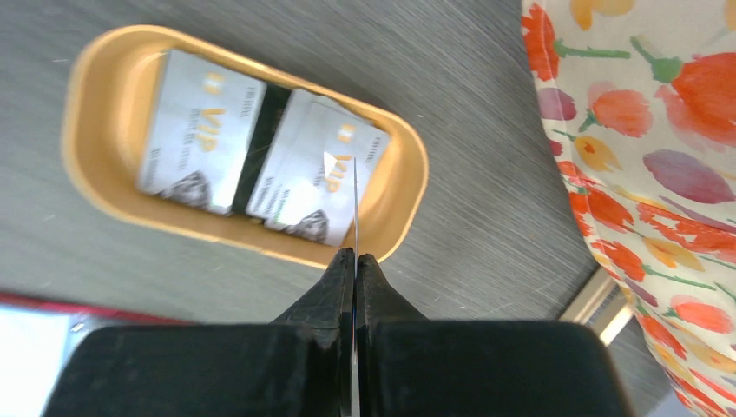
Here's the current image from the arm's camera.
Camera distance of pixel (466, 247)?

Roughly 11.8 in from the viewpoint.

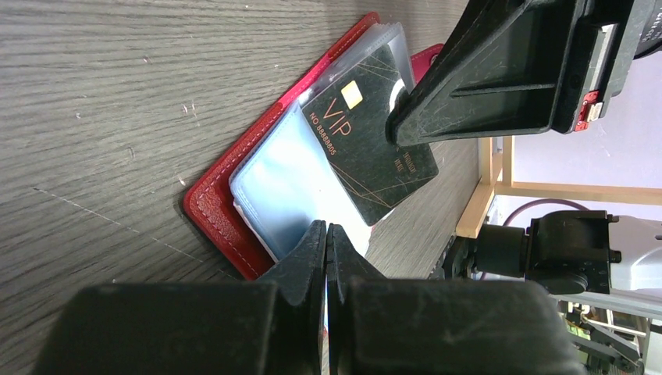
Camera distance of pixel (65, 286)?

Roughly 3.2 in from the viewpoint.

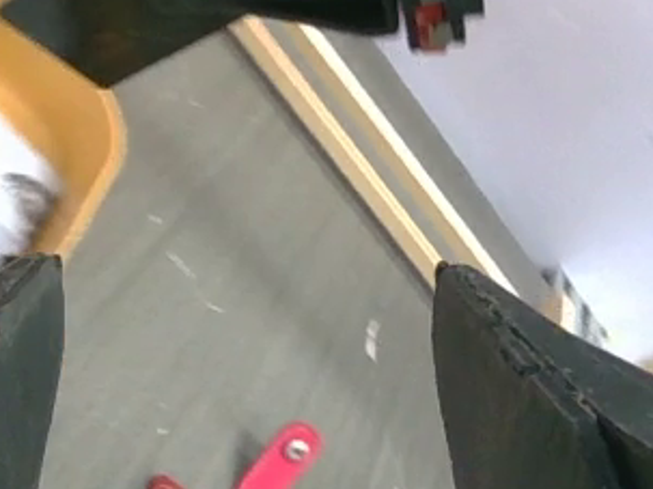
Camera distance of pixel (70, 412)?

Roughly 13.7 in from the viewpoint.

